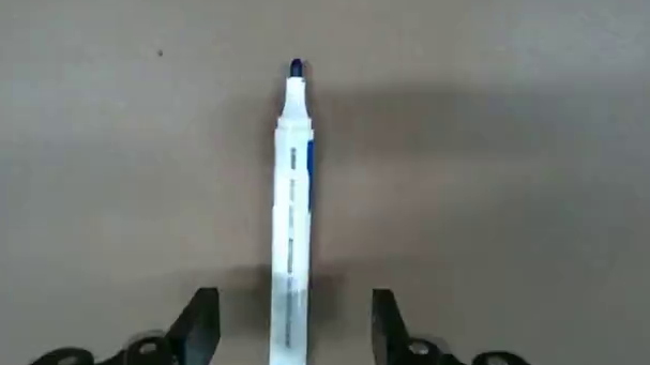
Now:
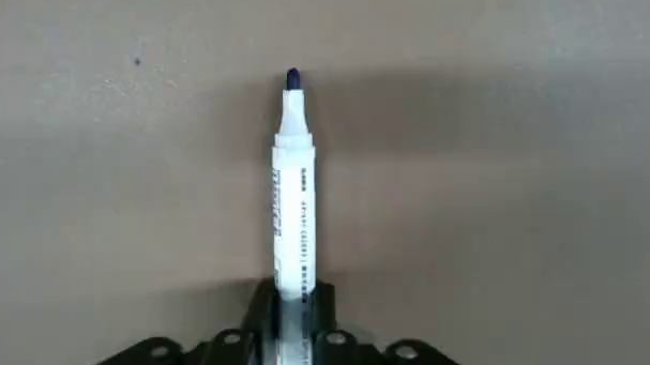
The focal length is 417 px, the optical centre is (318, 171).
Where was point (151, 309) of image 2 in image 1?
[157, 293]
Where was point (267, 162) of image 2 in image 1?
[269, 155]
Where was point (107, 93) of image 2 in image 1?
[124, 94]
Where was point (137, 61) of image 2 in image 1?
[152, 65]
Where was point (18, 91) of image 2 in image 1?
[44, 90]
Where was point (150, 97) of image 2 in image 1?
[163, 98]
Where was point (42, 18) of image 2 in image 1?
[68, 25]
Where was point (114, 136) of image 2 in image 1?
[128, 132]
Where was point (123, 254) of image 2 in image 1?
[133, 241]
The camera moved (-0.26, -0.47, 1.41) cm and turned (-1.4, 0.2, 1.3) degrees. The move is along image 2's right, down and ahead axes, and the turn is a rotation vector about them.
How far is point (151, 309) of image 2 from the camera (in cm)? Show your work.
In image 1: (157, 293)
Lens distortion: small
With the camera's turn undone = (157, 293) rotated by (1.4, -0.2, -1.3) degrees = (159, 286)
Shift in y = 286 - 309 = -23 px
Pixels from centre = 286 - 171 = 115 px
Depth = (focal length * move down - pixels from centre * move ahead) / shift = (417 * (-0.47) - 115 * 1.41) / (-23) = (-195.99 - 162.15) / (-23) = -358.14 / (-23) = 15.6 cm
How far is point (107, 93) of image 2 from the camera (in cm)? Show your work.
In image 1: (124, 94)
Lens distortion: small
With the camera's turn undone = (124, 94) rotated by (1.4, -0.2, -1.3) degrees = (119, 88)
Shift in x = 119 - 107 = 12 px
Pixels from centre = 119 - 318 = -199 px
Depth = (focal length * move right - pixels from centre * move ahead) / shift = (417 * (-0.26) - (-199) * 1.41) / 12 = (-108.42 - (-280.59)) / 12 = 172.17 / 12 = 14.3 cm
